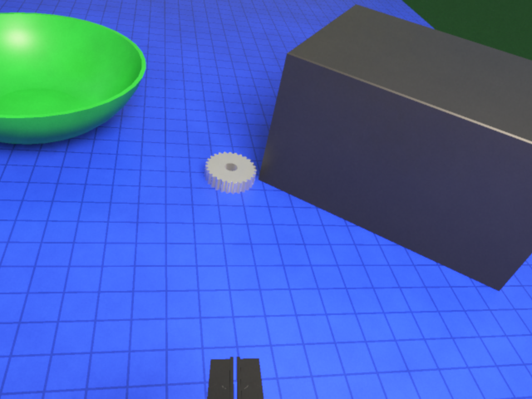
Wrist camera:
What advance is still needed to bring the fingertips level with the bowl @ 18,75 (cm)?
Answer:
26.7
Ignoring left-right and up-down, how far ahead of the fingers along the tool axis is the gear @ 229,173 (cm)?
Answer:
19.2
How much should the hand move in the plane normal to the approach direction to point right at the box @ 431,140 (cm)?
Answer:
11.3 right and 7.2 up
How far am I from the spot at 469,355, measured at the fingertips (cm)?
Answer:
17.0
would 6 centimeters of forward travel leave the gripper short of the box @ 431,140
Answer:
Yes
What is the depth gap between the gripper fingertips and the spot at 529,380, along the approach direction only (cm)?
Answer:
9.2
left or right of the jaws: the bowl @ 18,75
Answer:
left
